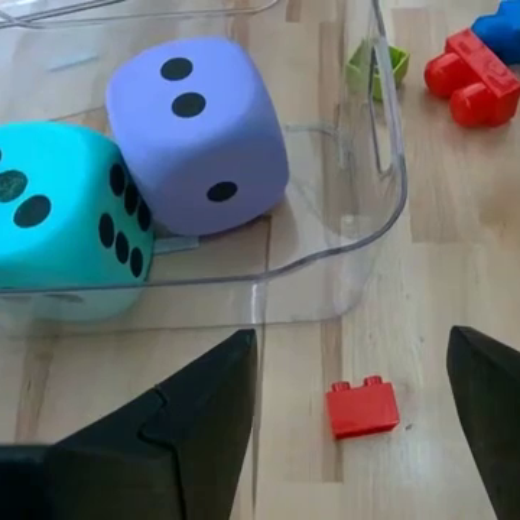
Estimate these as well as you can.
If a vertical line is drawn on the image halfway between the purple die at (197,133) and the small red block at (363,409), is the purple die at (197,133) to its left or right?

left

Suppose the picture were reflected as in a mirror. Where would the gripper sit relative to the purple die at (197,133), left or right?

left

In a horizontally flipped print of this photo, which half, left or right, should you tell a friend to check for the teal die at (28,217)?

right

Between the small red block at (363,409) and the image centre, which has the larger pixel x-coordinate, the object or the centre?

the object

